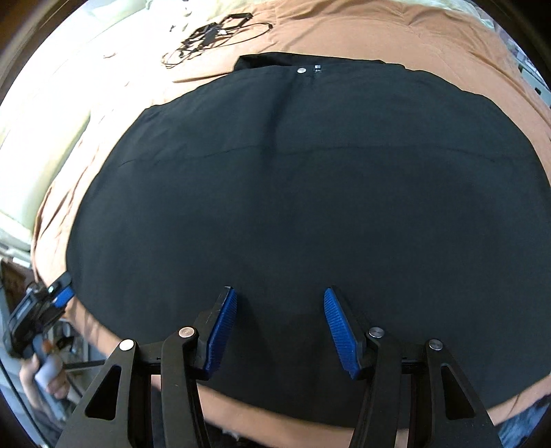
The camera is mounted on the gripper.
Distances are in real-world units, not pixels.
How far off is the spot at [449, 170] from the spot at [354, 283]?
Approximately 5.1 inches

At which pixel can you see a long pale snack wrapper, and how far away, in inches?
Not visible

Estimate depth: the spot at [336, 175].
Approximately 5.9 inches

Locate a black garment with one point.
[293, 193]

